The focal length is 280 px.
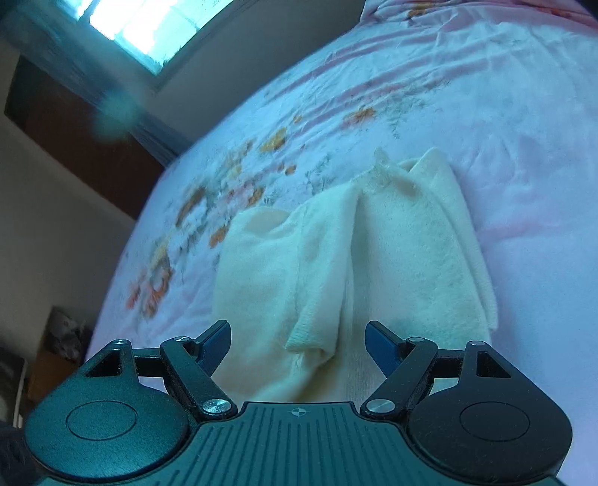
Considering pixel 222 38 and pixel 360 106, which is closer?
pixel 360 106

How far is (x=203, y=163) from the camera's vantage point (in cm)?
79.5

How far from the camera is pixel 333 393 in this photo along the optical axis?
0.497 ft

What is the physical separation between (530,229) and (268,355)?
0.659 ft

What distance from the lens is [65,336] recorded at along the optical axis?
4.702 feet

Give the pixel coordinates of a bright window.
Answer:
(149, 26)

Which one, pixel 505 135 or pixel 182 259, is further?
pixel 182 259

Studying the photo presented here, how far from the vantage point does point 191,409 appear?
0.197 feet

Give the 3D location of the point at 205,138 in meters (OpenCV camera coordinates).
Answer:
(-0.385, -0.510, 1.069)

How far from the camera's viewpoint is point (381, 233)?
207 millimetres

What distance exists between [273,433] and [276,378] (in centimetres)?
13.1

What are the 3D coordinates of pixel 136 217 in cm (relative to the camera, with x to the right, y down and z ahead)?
(-155.3, -40.1, 239.8)

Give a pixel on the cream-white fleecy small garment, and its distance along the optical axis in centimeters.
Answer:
[358,261], 19.5 centimeters

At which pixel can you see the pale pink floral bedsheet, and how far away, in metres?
(523, 157), 0.161 metres

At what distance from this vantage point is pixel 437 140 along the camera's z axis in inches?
9.09

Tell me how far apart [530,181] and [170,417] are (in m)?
0.249

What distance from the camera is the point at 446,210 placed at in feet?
0.587

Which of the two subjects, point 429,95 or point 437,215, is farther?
point 429,95

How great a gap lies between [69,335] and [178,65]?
200.4cm

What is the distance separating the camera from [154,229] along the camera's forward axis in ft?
2.528
